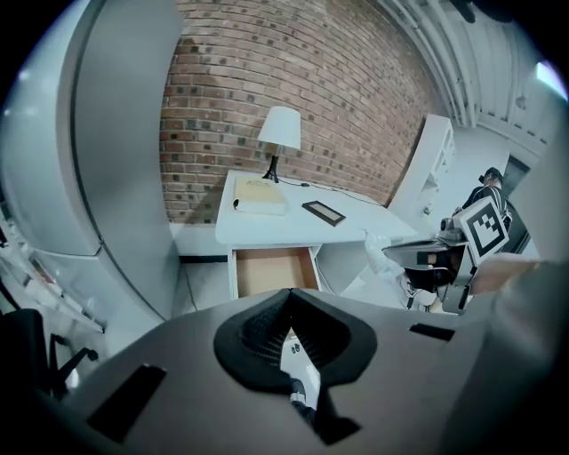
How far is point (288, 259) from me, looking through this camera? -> approx. 56.7 cm
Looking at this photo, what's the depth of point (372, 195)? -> approx. 127.0 cm
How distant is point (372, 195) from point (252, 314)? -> approx. 155.9 cm
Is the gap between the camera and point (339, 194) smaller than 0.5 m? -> no
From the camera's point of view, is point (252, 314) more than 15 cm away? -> no
